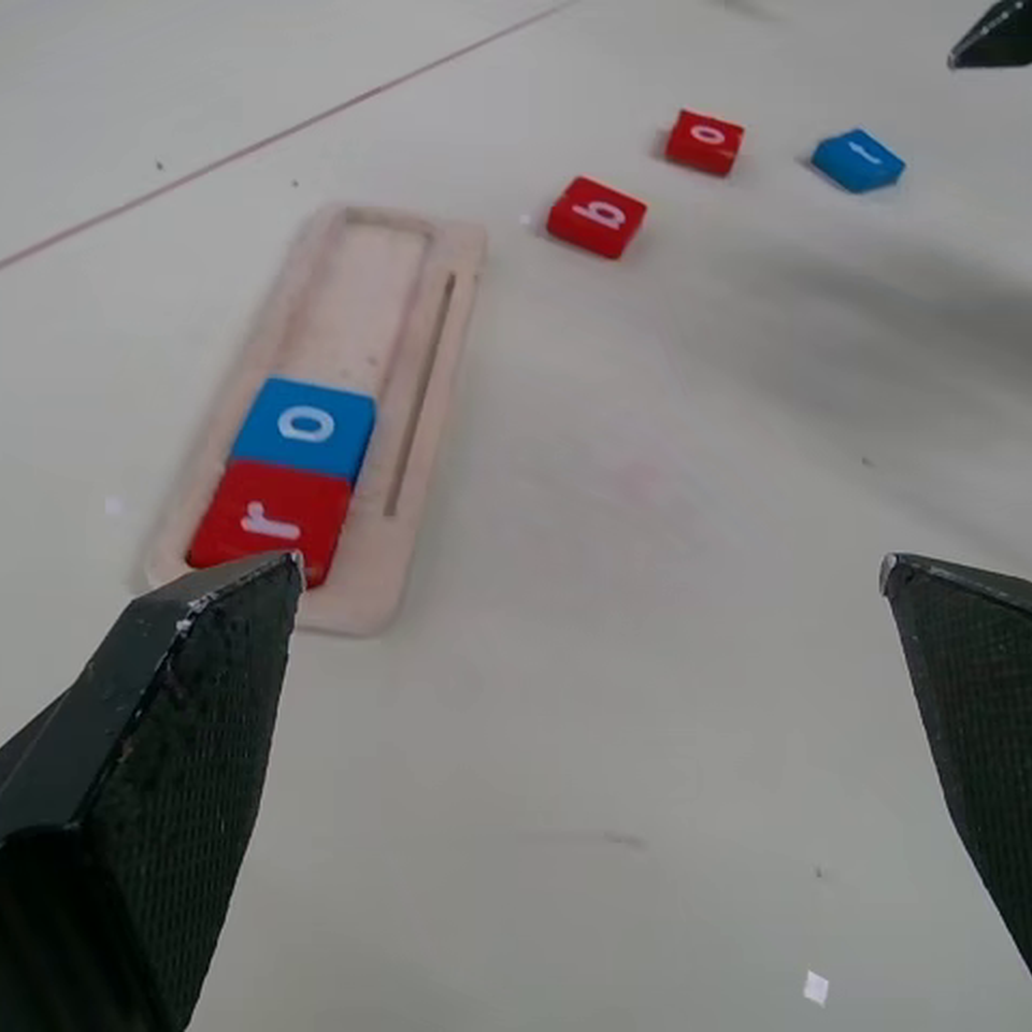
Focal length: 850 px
At what distance from the camera does the blue block appear?
The blue block is at a depth of 0.355 m.
is the blue block thinner than 0.07 m across
Answer yes or no.
yes
